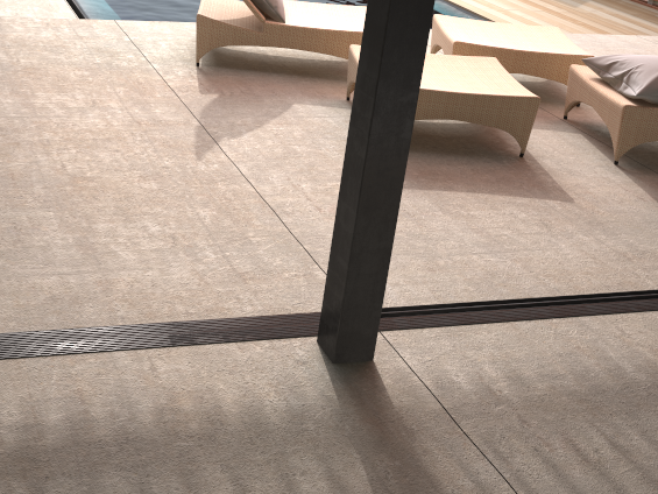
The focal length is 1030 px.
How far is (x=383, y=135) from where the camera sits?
265 centimetres

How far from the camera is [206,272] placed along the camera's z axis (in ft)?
11.0

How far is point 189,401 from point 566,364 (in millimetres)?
1140

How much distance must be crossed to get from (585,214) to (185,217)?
1653 mm

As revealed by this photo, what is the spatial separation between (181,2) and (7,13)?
5.27ft

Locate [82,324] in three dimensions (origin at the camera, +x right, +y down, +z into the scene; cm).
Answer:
(-71, 22, 293)

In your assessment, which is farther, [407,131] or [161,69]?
[161,69]

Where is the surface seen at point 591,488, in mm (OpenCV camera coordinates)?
(613, 564, 2584)

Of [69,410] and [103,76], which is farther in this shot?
[103,76]

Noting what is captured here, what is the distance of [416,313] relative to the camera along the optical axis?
10.7 ft

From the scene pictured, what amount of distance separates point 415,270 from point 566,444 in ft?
3.23

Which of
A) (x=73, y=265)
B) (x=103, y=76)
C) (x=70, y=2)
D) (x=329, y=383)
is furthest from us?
(x=70, y=2)

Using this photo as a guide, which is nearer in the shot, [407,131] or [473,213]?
[407,131]

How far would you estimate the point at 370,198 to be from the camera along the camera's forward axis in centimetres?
272

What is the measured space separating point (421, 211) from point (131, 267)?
1.28 metres

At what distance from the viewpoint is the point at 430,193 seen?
4.26 m

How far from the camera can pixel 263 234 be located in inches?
144

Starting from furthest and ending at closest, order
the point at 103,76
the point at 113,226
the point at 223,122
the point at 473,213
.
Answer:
the point at 103,76 → the point at 223,122 → the point at 473,213 → the point at 113,226

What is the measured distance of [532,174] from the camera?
4.66m

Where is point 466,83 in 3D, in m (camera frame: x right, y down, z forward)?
(0.65, -0.77, 4.89)

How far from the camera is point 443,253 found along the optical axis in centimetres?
374

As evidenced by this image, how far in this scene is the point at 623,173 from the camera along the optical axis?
4850 mm

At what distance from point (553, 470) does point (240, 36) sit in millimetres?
3467
